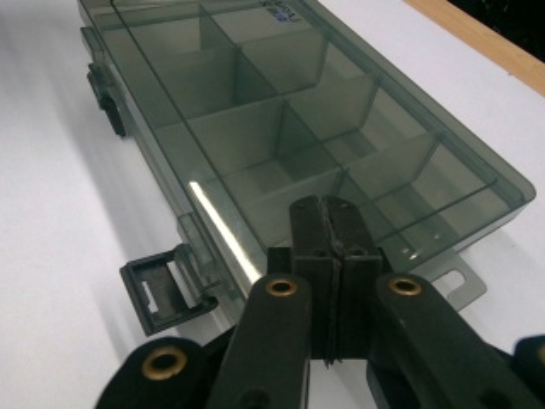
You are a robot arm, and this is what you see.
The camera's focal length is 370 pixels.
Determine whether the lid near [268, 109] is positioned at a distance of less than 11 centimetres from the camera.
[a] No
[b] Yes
a
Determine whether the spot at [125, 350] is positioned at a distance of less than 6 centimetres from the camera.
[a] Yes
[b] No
b
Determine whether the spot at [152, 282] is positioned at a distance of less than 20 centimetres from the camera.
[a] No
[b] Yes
b
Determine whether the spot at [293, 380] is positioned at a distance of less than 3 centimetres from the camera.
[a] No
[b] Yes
a
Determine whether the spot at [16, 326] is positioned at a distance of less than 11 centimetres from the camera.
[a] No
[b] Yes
a
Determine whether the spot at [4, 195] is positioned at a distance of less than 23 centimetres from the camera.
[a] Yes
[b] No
a
